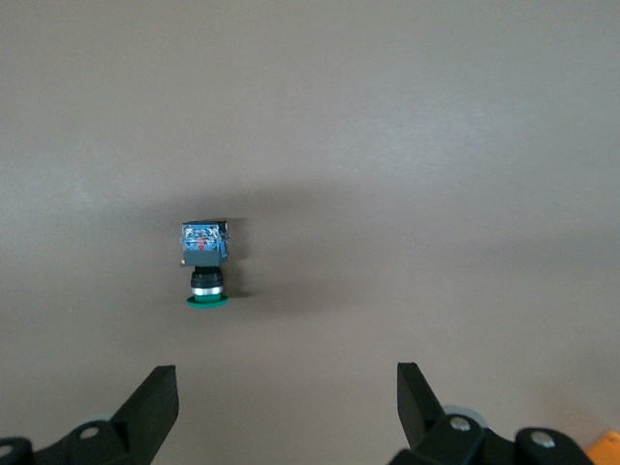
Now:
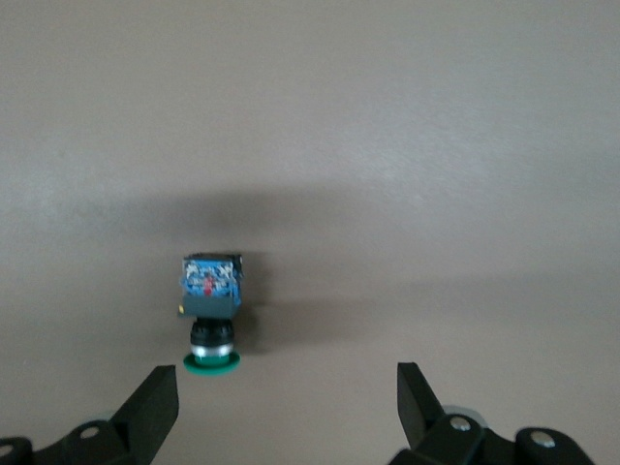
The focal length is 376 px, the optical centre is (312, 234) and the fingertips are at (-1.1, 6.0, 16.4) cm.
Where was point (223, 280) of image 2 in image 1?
[212, 238]
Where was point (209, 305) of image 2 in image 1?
[203, 257]
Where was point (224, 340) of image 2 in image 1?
[215, 283]
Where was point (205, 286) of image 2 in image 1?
[199, 243]
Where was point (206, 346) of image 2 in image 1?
[202, 287]
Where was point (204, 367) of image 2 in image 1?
[202, 303]
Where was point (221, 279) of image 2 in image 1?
[210, 237]
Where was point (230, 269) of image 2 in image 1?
[216, 230]
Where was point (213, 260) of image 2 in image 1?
[204, 224]
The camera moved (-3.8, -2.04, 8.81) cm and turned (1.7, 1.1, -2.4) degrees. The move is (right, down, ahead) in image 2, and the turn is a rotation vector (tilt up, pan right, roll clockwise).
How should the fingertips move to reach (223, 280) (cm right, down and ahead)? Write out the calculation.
Match in image 1: (212, 238)
Lens distortion: small
Without the rotation = (212, 238) rotated by (-1.7, -1.1, 2.4) degrees = (204, 245)
Parallax in y = 245 - 280 = -35 px
Pixels from centre = 245 - 234 = 11 px
Depth = (focal length * move down - pixels from centre * move ahead) / parallax = (376 * (-2.04) - 11 * 8.81) / (-35) = (-767.04 - 96.91) / (-35) = -863.95 / (-35) = 24.7 cm
Right of the camera = (x - centre x) * depth / focal length = (223 - 312) * 24.7 / 376 = -5.8 cm
Down from the camera = (y - centre y) * depth / focal length = (280 - 234) * 24.7 / 376 = 3.0 cm
Offset = (right, down, depth) - fingertips = (-5.8, 3.0, 24.7) - (-1.1, 6.0, 16.4) = (-4.7, -3.0, 8.3) cm
If I closed now, would that point be between the fingertips? no
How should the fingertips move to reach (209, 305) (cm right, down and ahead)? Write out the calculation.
Match in image 1: (203, 257)
Lens distortion: small
Without the rotation = (203, 257) rotated by (-1.7, -1.1, 2.4) degrees = (194, 264)
Parallax in y = 264 - 305 = -41 px
Pixels from centre = 264 - 234 = 30 px
Depth = (focal length * move down - pixels from centre * move ahead) / parallax = (376 * (-2.04) - 30 * 8.81) / (-41) = (-767.04 - 264.3) / (-41) = -1031.34 / (-41) = 25.2 cm
Right of the camera = (x - centre x) * depth / focal length = (209 - 312) * 25.2 / 376 = -6.9 cm
Down from the camera = (y - centre y) * depth / focal length = (305 - 234) * 25.2 / 376 = 4.8 cm
Offset = (right, down, depth) - fingertips = (-6.9, 4.8, 25.2) - (-1.1, 6.0, 16.4) = (-5.8, -1.2, 8.8) cm
If I closed now, would that point be between the fingertips? no
